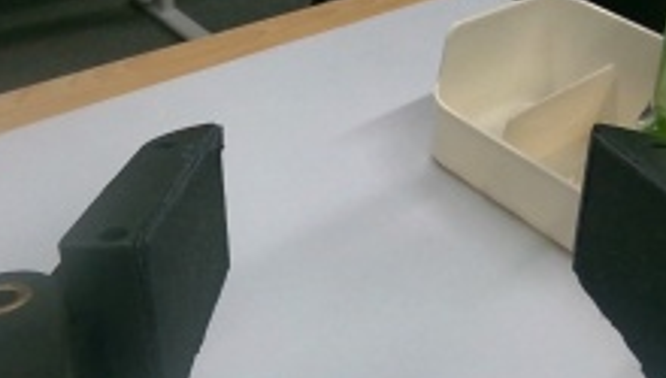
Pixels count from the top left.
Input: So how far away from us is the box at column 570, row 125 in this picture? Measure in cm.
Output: 44.4
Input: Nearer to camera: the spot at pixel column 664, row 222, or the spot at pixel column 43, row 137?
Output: spot at pixel column 664, row 222
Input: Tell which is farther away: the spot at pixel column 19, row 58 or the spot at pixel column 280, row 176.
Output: spot at pixel column 19, row 58
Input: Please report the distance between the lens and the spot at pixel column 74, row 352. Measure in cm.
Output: 6.9
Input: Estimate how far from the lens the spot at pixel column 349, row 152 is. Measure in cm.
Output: 45.1
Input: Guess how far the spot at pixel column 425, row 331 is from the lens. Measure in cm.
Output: 33.7
